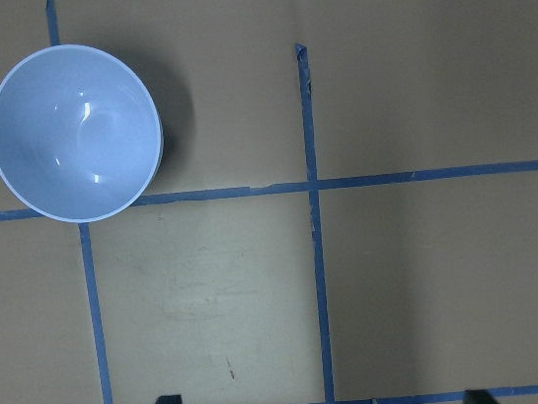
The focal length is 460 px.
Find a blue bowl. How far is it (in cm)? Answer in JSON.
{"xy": [76, 133], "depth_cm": 45.2}
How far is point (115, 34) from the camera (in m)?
0.450
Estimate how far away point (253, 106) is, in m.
0.458
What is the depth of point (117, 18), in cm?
44.8
